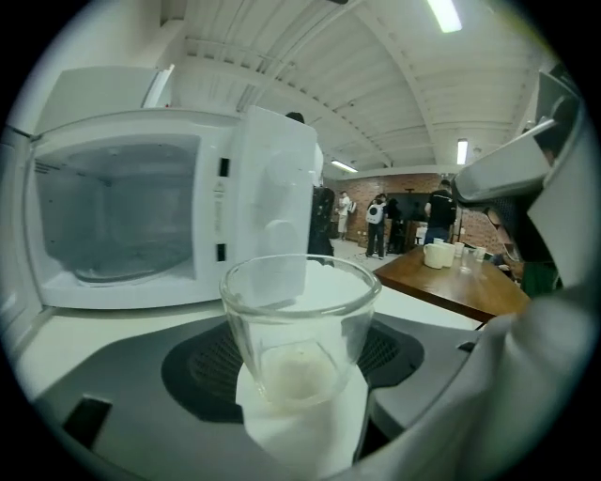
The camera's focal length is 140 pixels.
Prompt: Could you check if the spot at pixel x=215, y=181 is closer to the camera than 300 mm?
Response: yes

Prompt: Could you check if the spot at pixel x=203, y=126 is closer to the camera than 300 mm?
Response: yes

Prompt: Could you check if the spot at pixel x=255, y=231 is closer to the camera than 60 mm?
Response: no

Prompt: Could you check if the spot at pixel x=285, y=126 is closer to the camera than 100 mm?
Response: no

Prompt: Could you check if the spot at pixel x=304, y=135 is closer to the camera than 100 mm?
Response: no

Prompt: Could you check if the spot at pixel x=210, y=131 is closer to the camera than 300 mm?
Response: yes

